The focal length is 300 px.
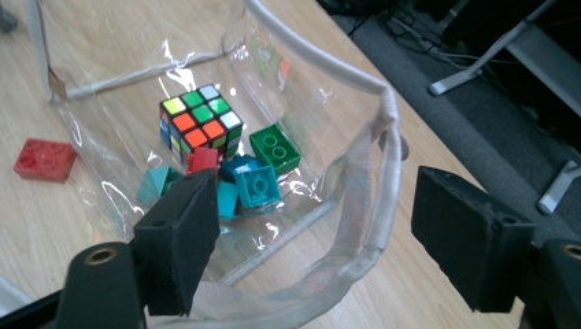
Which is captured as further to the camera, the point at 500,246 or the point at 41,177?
the point at 41,177

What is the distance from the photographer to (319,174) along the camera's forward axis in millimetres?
348

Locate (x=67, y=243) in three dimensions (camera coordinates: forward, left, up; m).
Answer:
(0.242, 0.182, -0.064)

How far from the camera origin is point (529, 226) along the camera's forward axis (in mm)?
63

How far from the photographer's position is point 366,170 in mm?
171

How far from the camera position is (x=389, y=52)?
1.607m

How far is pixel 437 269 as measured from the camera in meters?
0.339

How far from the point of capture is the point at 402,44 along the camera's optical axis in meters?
1.678

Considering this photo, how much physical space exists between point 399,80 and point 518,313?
1.357m

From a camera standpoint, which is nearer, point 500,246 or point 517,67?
point 500,246

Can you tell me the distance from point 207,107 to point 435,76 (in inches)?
65.87

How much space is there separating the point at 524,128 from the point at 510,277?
2.065m

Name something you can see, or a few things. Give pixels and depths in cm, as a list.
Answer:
- puzzle cube (200, 124): 26.4 cm
- green brick (274, 148): 29.7 cm
- red brick (44, 159): 24.6 cm

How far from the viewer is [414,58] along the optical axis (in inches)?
65.13

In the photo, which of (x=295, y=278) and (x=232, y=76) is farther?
(x=232, y=76)

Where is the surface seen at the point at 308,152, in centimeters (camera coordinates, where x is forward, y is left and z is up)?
(35.6, -2.3, 1.5)

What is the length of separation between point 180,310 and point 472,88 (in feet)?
6.554

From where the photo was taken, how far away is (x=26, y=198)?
0.247 metres
